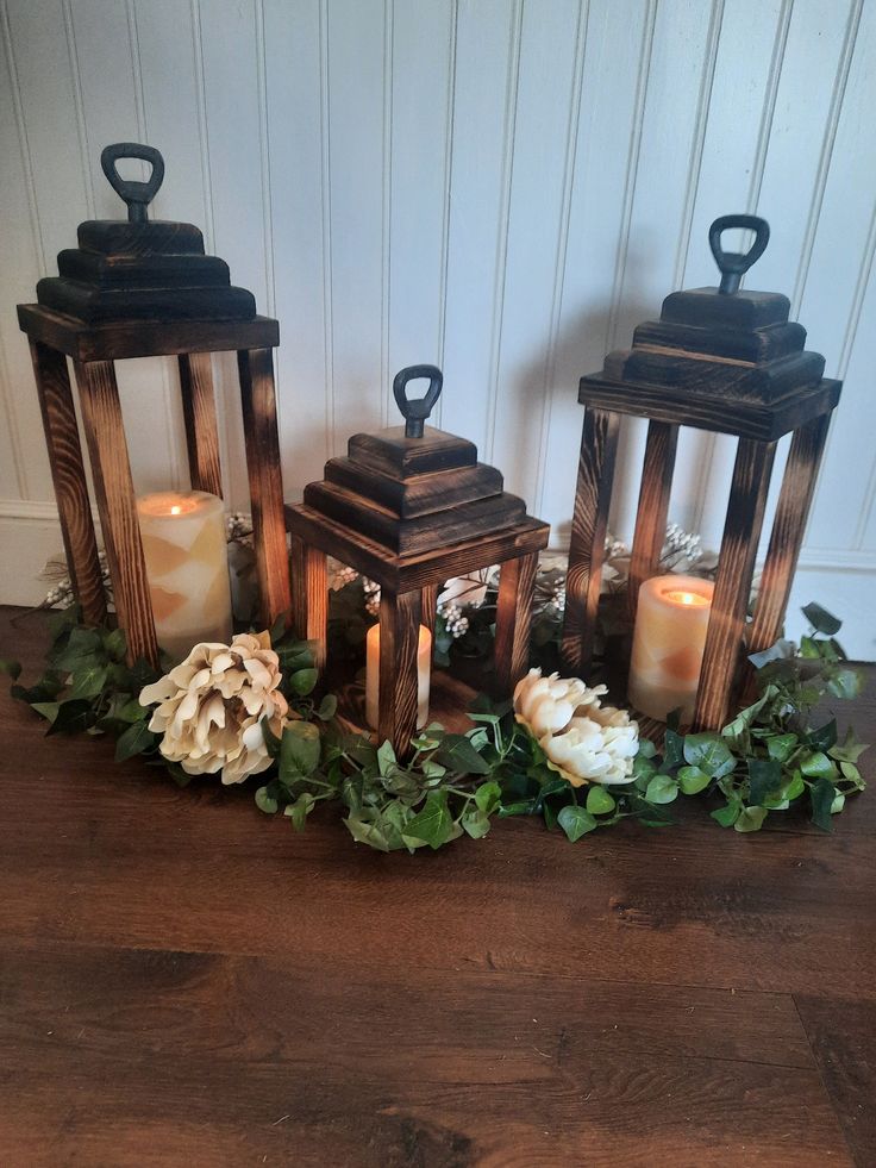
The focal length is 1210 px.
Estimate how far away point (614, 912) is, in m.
0.85
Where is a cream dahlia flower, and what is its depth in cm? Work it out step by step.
Position in the image: (219, 707)
Edges: (180, 764), (269, 637)
Size in pixels = √((269 - 180)² + (764 - 637)²) = 155 px
Physical size ≈ 11.8 cm
Depth = focal length · physical size / size in pixels = 1210 · 11.8 / 155 = 92.1 cm
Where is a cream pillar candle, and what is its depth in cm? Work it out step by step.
Position in the image: (186, 568)
Edges: (177, 491), (187, 655)
Size in pixels = √((187 - 177)² + (655 - 491)²) = 164 px
Physical size ≈ 14.1 cm
Depth = focal length · physical size / size in pixels = 1210 · 14.1 / 164 = 104.0 cm
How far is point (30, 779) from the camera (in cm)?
95.4
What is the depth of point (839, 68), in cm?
100.7
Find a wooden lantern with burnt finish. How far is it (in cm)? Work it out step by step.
Position in the image: (150, 320)
Edges: (125, 142), (154, 660)
Size in pixels = √((154 - 125)² + (660 - 142)²) = 519 px
Physical size ≈ 40.7 cm
Depth = focal length · physical size / size in pixels = 1210 · 40.7 / 519 = 94.9 cm
